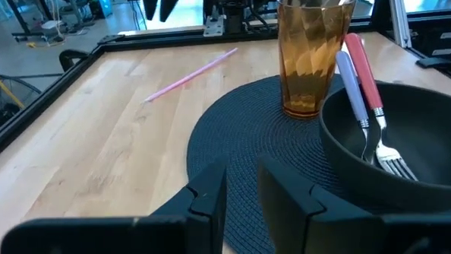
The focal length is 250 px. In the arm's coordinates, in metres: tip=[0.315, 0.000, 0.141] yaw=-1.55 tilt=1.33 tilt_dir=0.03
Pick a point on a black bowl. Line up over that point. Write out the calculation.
Black bowl: at (396, 132)
Where the gripper would land: below the picture
Offset right in the picture: about 0.192 m
Offset up in the picture: about 0.147 m
Picture right, in the arm's axes = (cos(yaw), sin(yaw)) = (cos(-1.55), sin(-1.55)) = (0.021, -1.000)
Picture up, in the arm's axes = (-sin(yaw), cos(yaw)) = (1.000, 0.021)
Move = offset right * picture right + offset up * picture up = 0.192 * (0.021, -1.000) + 0.147 * (1.000, 0.021) = (0.151, -0.189) m
Target = tip + move = (0.315, 0.000) + (0.151, -0.189) = (0.466, -0.189) m
Length of the move = sqrt(0.151^2 + (-0.189)^2) = 0.242 m
Lined up to begin with (within 0.02 m)? 0.242 >= 0.02, so no
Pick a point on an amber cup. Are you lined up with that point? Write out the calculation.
Amber cup: at (310, 52)
Where the gripper would land: below the picture
Offset right in the picture: about 0.106 m
Offset up in the picture: about 0.219 m
Picture right, in the arm's axes = (cos(yaw), sin(yaw)) = (cos(-1.55), sin(-1.55)) = (0.021, -1.000)
Picture up, in the arm's axes = (-sin(yaw), cos(yaw)) = (1.000, 0.021)
Move = offset right * picture right + offset up * picture up = 0.106 * (0.021, -1.000) + 0.219 * (1.000, 0.021) = (0.221, -0.101) m
Target = tip + move = (0.315, 0.000) + (0.221, -0.101) = (0.536, -0.101) m
Length of the move = sqrt(0.221^2 + (-0.101)^2) = 0.243 m
Lined up (within 0.02 m)? 0.243 >= 0.02, so no
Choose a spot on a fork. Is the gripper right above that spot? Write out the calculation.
Fork: at (382, 147)
Where the gripper would land: below the picture
Offset right in the picture: about 0.162 m
Offset up in the picture: about 0.123 m
Picture right, in the arm's axes = (cos(yaw), sin(yaw)) = (cos(-1.55), sin(-1.55)) = (0.021, -1.000)
Picture up, in the arm's axes = (-sin(yaw), cos(yaw)) = (1.000, 0.021)
Move = offset right * picture right + offset up * picture up = 0.162 * (0.021, -1.000) + 0.123 * (1.000, 0.021) = (0.126, -0.159) m
Target = tip + move = (0.315, 0.000) + (0.126, -0.159) = (0.441, -0.159) m
Length of the move = sqrt(0.126^2 + (-0.159)^2) = 0.203 m
Lined up (within 0.02 m)? 0.203 >= 0.02, so no
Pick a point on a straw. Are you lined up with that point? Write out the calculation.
Straw: at (191, 76)
Where the gripper would land: below the picture
Offset right in the picture: about -0.071 m
Offset up in the picture: about 0.392 m
Picture right, in the arm's axes = (cos(yaw), sin(yaw)) = (cos(-1.55), sin(-1.55)) = (0.021, -1.000)
Picture up, in the arm's axes = (-sin(yaw), cos(yaw)) = (1.000, 0.021)
Move = offset right * picture right + offset up * picture up = -0.071 * (0.021, -1.000) + 0.392 * (1.000, 0.021) = (0.391, 0.079) m
Target = tip + move = (0.315, 0.000) + (0.391, 0.079) = (0.706, 0.079) m
Length of the move = sqrt(0.391^2 + 0.079^2) = 0.399 m
Lined up (within 0.02 m)? 0.399 >= 0.02, so no
